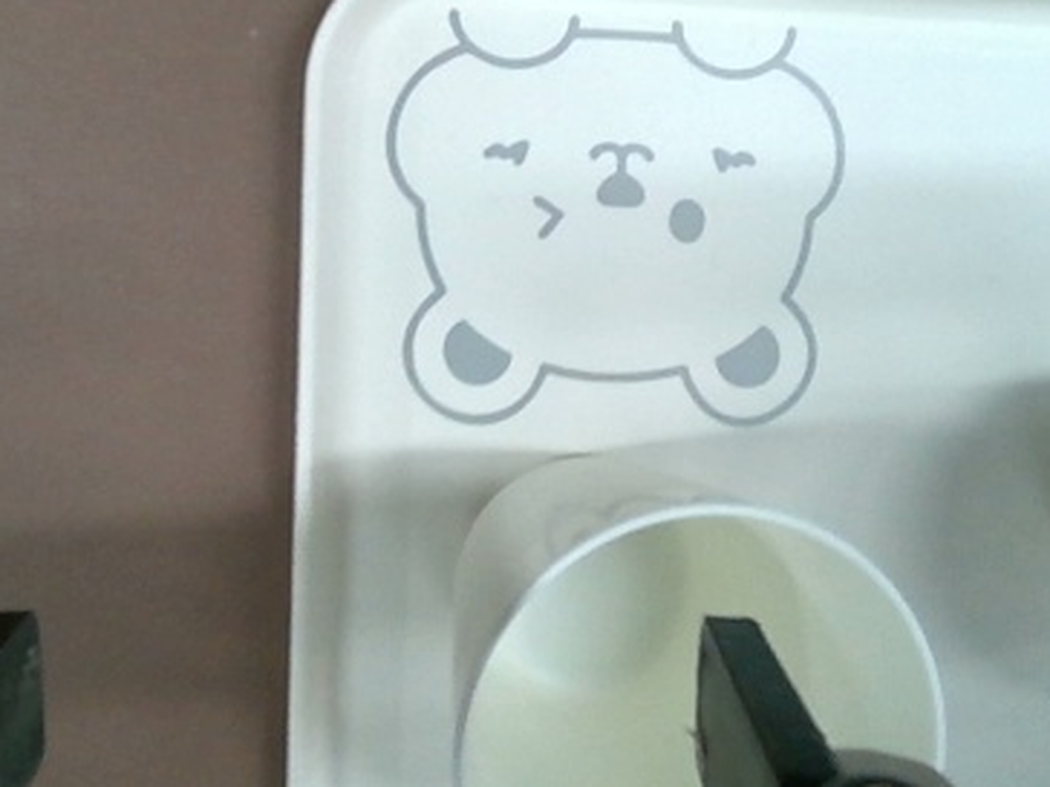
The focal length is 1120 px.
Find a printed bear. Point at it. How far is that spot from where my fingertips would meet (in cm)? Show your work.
Where the fingertips would meet: pixel (368, 677), depth ≈ 16.4 cm
Printed bear: pixel (618, 191), depth ≈ 24.8 cm
Forward = object depth - fingertip depth = 24.8 - 16.4 = 8.4 cm
Right of the fingertips ≈ 5.0 cm
Down from the fingertips ≈ -7.6 cm
Distance = sqrt(forward^2 + right^2 + down^2) = sqrt(8.4^2 + 5.0^2 + (-7.6)^2) = 12.4 cm
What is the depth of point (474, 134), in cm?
24.4
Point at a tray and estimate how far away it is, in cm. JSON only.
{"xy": [823, 234], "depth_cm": 25.4}
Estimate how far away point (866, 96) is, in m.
0.254
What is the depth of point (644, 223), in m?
0.249
